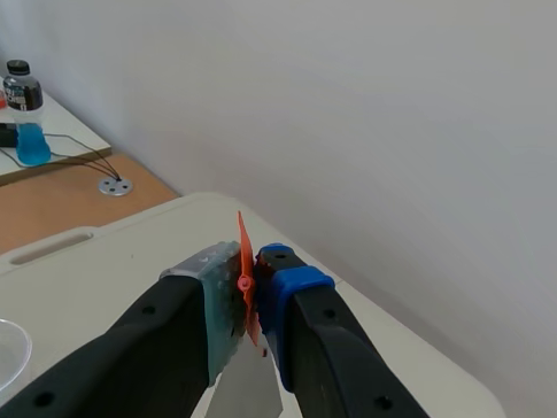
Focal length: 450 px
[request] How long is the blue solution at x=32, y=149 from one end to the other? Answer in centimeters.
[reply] 9.4 centimetres.
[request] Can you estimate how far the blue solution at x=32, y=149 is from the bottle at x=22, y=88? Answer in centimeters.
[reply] 14.8 centimetres.
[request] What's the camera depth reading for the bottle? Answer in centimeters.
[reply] 89.9 centimetres.
